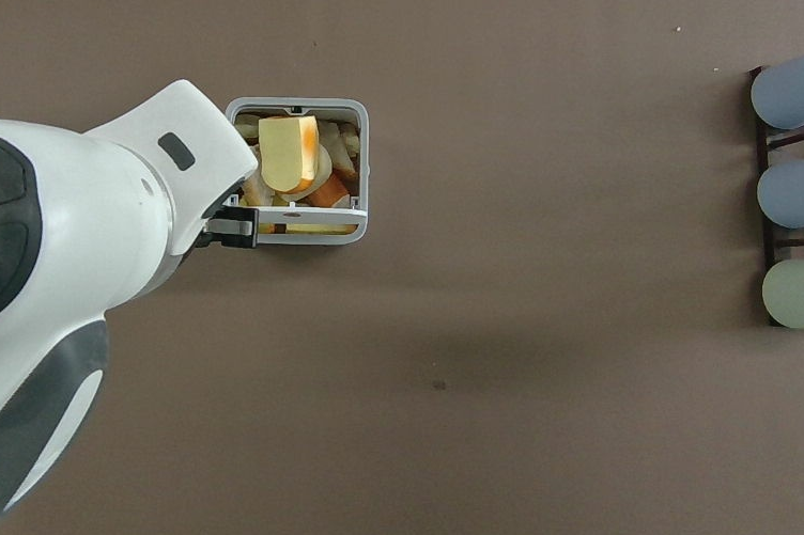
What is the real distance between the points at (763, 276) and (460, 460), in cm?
41.2
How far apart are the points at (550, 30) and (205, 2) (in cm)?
42.8
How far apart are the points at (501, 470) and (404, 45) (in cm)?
51.4
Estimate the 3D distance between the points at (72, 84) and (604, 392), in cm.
73.0
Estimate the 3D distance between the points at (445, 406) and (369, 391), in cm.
8.9
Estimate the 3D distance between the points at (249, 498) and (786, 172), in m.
0.71
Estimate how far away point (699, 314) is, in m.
0.86
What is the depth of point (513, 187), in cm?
88.5
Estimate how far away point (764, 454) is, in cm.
84.6
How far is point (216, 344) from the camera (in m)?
0.85
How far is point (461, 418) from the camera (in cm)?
84.7
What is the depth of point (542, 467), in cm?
84.4
